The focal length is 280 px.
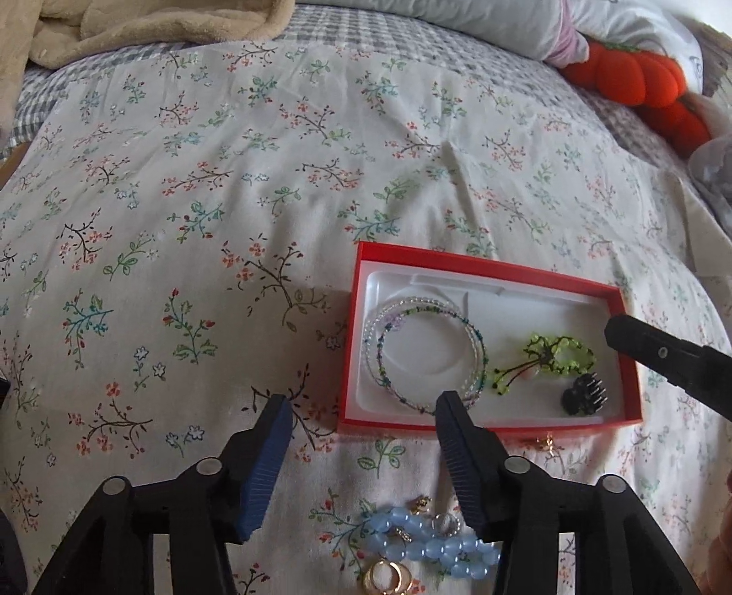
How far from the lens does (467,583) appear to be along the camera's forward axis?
5.78 inches

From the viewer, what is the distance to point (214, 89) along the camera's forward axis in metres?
0.300

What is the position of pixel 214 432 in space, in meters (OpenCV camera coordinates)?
(-0.085, 0.069, 0.165)

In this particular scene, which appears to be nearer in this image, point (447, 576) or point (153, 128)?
point (447, 576)

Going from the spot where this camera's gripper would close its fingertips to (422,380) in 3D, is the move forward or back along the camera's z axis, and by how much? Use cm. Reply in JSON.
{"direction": "forward", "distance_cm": 3.8}

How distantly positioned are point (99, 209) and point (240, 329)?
0.182 metres

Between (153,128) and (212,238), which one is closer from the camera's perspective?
(212,238)

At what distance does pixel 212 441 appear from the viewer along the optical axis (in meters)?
0.162

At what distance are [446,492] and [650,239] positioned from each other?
1.521ft

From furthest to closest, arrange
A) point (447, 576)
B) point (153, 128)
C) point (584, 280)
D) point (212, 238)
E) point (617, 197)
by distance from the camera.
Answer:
point (617, 197)
point (153, 128)
point (212, 238)
point (584, 280)
point (447, 576)

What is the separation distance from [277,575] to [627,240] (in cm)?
45.9

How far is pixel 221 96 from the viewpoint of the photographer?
11.98 inches

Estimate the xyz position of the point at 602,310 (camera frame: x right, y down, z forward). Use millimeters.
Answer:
(162, 1, 189)

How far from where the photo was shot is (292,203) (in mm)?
244

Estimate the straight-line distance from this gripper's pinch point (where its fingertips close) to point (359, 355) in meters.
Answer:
0.033

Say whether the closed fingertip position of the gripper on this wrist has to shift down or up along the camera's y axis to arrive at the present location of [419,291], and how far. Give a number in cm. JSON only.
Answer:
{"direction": "up", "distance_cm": 4.4}

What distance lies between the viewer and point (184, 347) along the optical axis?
0.602 feet

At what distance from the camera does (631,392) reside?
0.516ft

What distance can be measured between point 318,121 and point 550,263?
272 mm

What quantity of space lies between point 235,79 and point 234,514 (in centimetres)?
40.8

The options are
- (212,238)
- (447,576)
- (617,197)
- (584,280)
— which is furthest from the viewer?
(617,197)

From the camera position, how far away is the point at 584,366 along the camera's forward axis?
176 millimetres

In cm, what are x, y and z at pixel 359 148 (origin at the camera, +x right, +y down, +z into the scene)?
(-0.8, -16.0, 31.1)

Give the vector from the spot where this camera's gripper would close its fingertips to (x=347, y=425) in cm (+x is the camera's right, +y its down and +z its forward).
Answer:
(-0.8, 1.7, 1.0)

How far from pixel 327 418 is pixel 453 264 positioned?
11.3cm

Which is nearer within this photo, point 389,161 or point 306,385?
point 306,385

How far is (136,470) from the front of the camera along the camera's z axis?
0.468 feet
